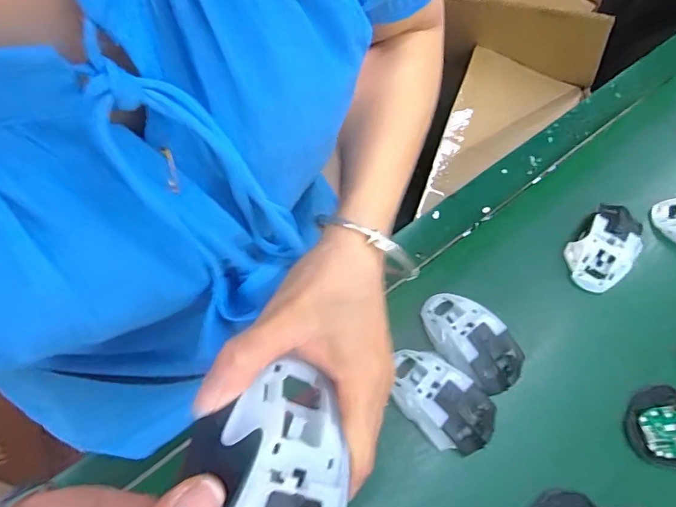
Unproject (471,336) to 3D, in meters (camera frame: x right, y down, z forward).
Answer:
(0.132, 0.082, 0.420)

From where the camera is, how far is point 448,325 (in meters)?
0.43

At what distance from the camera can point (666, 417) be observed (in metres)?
0.39

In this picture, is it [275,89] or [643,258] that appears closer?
[275,89]

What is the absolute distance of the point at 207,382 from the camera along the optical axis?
0.631ft

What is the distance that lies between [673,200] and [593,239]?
0.442ft

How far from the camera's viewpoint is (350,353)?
0.671ft

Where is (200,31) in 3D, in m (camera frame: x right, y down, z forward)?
(-0.047, -0.076, 0.154)

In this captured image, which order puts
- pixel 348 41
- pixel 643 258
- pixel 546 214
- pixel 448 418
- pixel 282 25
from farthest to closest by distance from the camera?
1. pixel 546 214
2. pixel 643 258
3. pixel 448 418
4. pixel 348 41
5. pixel 282 25

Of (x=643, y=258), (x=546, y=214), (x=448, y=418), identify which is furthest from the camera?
(x=546, y=214)

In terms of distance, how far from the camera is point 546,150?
556mm

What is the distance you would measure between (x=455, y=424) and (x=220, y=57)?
1.164 ft

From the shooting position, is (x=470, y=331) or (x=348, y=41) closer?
(x=348, y=41)

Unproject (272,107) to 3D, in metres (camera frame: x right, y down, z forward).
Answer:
(-0.026, -0.060, 0.181)

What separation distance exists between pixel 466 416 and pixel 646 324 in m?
0.24

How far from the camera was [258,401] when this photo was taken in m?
0.19

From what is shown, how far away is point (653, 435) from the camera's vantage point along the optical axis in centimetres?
38.9

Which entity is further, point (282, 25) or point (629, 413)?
point (629, 413)

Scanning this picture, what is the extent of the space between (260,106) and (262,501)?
0.16m

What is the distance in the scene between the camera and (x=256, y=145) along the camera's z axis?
18.9 centimetres

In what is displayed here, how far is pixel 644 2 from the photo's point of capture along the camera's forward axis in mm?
812

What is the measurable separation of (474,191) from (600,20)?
23.9 cm

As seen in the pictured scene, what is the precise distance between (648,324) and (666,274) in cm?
6.7
